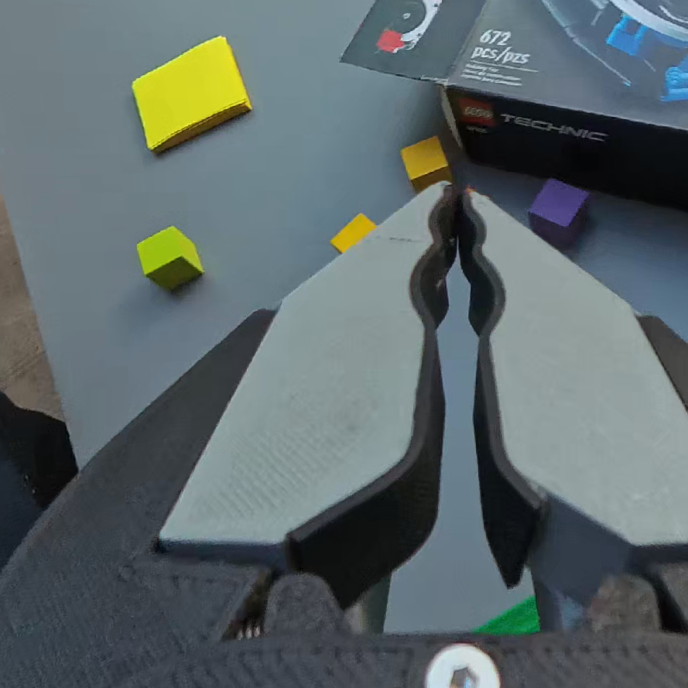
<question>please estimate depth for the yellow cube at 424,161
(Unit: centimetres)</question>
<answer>~36.7 centimetres</answer>
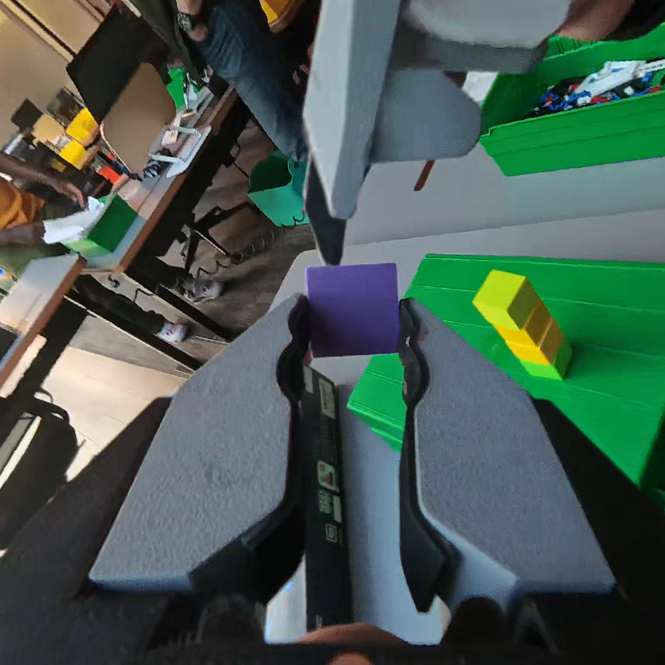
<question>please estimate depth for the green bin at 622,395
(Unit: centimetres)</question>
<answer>~31.2 centimetres</answer>
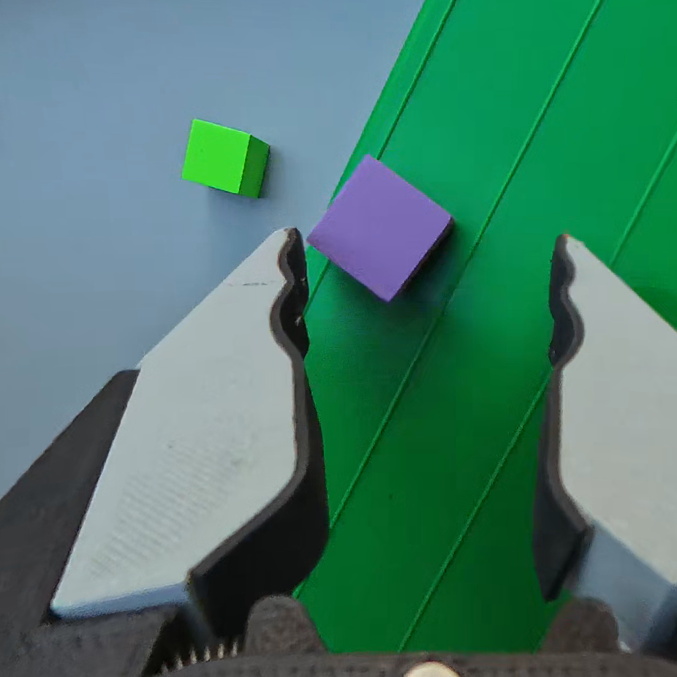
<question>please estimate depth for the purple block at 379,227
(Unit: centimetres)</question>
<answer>~13.6 centimetres</answer>
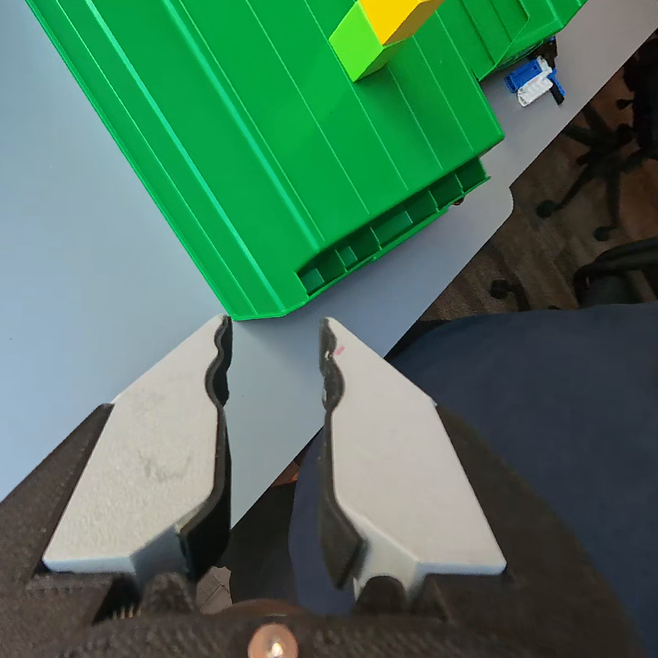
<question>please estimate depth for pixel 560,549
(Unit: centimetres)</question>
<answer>~6.8 centimetres</answer>
